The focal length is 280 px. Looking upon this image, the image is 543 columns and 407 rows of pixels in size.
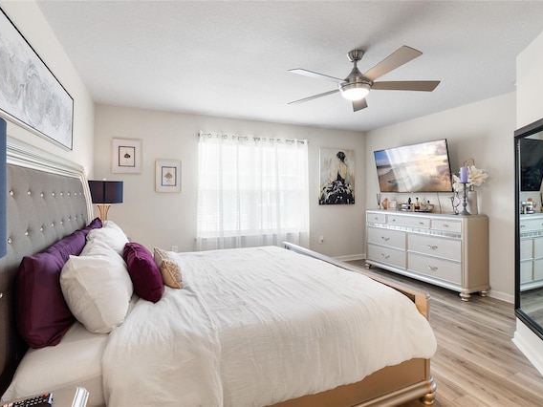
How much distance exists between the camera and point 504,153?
357cm

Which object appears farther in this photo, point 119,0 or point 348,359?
point 119,0

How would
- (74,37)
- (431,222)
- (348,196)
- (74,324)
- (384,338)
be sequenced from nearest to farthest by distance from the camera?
(74,324) → (384,338) → (74,37) → (431,222) → (348,196)

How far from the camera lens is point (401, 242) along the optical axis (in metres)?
4.32

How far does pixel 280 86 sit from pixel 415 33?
1.40 metres

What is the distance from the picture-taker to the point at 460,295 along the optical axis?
361cm

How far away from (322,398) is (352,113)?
12.4ft

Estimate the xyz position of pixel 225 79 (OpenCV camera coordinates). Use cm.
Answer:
(-50, -133, 293)

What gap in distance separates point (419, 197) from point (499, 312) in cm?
200

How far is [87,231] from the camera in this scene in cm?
205

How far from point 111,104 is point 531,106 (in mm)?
4571

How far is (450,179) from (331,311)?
11.4ft

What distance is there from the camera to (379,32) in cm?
212

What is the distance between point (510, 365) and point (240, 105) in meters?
3.80

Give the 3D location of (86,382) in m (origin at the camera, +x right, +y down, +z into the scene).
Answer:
(-0.72, 0.70, 1.04)

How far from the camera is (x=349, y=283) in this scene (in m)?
1.95

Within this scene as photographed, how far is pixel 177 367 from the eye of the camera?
1151mm

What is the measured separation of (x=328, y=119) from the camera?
15.1ft

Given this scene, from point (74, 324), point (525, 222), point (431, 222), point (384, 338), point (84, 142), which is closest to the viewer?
point (74, 324)

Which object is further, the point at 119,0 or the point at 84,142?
the point at 84,142

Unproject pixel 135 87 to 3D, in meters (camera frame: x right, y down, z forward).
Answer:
(-1.57, -1.34, 3.11)

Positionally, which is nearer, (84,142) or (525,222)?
(525,222)

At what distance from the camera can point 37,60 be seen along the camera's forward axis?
1.72 metres
